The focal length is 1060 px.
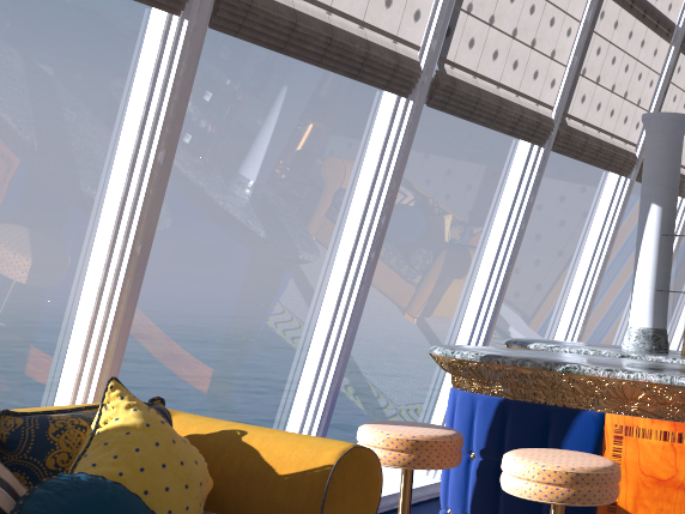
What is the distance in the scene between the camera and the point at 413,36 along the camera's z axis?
487cm

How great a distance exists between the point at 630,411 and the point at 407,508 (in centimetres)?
88

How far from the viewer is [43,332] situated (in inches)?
921

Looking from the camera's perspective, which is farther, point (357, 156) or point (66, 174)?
point (357, 156)

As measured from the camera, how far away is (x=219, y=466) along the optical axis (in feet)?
10.2

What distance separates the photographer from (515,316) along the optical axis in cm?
2879

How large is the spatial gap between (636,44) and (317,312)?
1977cm

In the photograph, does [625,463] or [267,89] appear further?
[267,89]

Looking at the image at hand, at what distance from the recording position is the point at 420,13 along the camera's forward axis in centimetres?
487

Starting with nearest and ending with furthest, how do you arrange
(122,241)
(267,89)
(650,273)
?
(122,241)
(650,273)
(267,89)

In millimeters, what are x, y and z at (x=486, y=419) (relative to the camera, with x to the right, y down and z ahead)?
(554, 626, 4027)

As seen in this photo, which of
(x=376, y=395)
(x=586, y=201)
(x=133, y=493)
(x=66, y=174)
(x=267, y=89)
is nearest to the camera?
(x=133, y=493)

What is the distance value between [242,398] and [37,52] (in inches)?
354

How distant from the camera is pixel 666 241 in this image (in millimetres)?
4936

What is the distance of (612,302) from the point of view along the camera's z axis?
3029 cm

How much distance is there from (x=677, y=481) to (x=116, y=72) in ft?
72.4

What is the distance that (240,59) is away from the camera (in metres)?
25.4

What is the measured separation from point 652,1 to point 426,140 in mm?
20477

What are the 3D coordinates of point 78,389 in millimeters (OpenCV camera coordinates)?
(-967, 491, 3967)

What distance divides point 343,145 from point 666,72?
19231mm

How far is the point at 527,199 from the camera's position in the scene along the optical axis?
20.6 feet

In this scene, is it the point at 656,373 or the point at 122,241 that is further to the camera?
the point at 122,241

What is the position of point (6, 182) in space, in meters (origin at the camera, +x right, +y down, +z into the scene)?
(-6.95, -1.51, 22.87)
